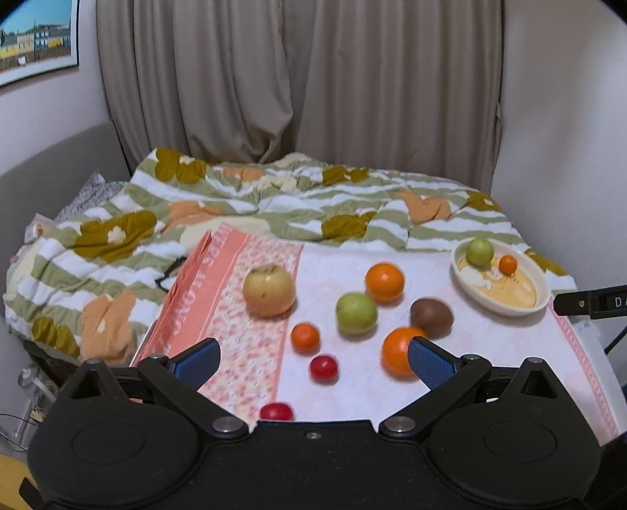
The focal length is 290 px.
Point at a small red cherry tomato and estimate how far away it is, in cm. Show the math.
Location: (323, 368)
Edges: (308, 369), (338, 369)
Apparent span = 338 - 308 = 30 px
Real span ≈ 3.3 cm
Depth = focal length · real span / apparent span = 290 · 3.3 / 30 = 31.9 cm
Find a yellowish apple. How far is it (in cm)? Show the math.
Location: (269, 290)
Edges: (266, 265), (271, 318)
Apparent span = √((271 - 266)² + (318 - 265)²) = 53 px
Real span ≈ 7.1 cm
Depth = focal length · real span / apparent span = 290 · 7.1 / 53 = 38.8 cm
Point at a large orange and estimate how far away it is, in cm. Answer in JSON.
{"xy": [397, 349], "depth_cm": 31.0}
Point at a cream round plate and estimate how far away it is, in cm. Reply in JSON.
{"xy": [540, 293], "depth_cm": 40.2}
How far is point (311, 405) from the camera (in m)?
0.295
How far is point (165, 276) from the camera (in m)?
0.757
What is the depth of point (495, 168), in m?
1.272
